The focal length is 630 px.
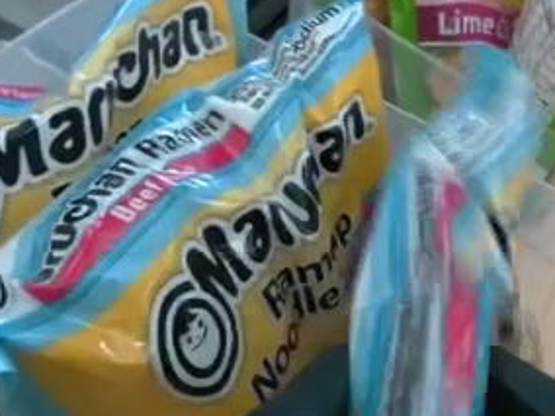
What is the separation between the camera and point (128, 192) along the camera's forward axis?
125 millimetres

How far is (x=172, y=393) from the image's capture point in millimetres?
108

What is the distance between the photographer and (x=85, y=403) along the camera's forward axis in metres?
0.107

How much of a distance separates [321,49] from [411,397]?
109 mm

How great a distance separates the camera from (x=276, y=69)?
0.163m

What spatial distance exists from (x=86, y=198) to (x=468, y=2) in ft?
0.618

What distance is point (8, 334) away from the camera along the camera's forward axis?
10.4 centimetres

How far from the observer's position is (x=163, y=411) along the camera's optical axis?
0.355 ft

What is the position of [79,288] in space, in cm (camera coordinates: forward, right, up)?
(10.8, -3.2, -1.4)

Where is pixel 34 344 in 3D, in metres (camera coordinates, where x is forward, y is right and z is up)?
(0.103, -0.038, -0.022)

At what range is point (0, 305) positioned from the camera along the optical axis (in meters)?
0.106

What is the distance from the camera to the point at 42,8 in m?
1.693

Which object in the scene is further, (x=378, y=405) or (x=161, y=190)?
(x=161, y=190)

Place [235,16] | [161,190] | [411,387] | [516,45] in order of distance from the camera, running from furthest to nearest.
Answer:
[516,45]
[235,16]
[161,190]
[411,387]

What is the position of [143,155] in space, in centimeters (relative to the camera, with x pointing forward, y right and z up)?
(13.5, -2.7, 1.0)

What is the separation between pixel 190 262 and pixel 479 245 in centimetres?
5.4

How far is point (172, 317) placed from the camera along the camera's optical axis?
0.367 ft

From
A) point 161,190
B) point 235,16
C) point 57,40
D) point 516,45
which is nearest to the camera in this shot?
point 161,190

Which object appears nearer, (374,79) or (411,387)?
(411,387)

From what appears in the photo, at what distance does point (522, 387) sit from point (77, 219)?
0.268 ft

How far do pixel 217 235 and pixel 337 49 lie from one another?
0.223 ft

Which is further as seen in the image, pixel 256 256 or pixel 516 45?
pixel 516 45

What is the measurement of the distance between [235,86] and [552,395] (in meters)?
0.108
